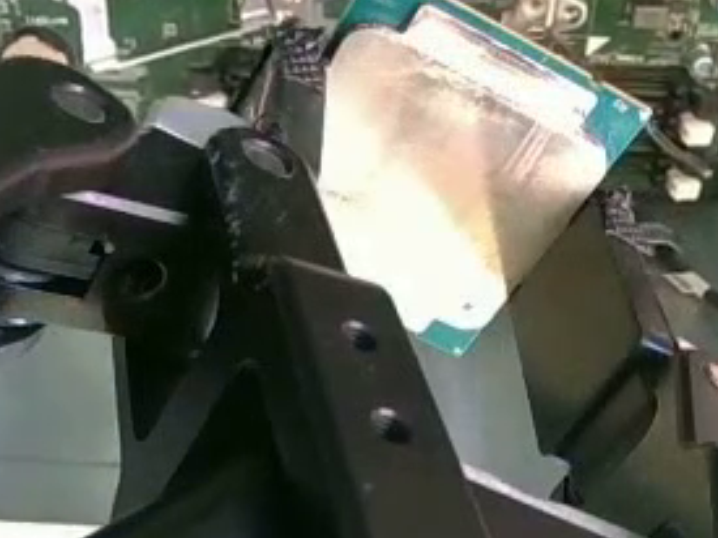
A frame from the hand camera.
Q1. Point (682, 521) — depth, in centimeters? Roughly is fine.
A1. 10 cm

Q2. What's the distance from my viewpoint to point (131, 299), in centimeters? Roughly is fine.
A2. 11 cm

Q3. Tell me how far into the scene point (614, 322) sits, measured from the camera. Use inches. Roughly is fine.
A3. 5 in

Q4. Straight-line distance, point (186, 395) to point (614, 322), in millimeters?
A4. 57 mm

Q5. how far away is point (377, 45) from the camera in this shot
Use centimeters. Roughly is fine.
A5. 14 cm

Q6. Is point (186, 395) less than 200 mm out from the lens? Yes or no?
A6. yes

